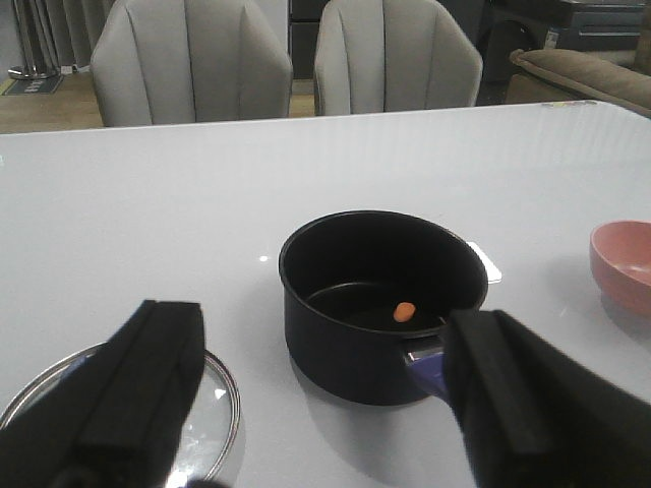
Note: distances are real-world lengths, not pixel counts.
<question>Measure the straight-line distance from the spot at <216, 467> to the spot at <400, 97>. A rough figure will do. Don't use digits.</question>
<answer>Forty-nine inches</answer>
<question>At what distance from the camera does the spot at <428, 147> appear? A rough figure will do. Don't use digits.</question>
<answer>Thirty-three inches</answer>
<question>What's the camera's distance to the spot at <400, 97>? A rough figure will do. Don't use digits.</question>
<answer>Fifty-six inches</answer>
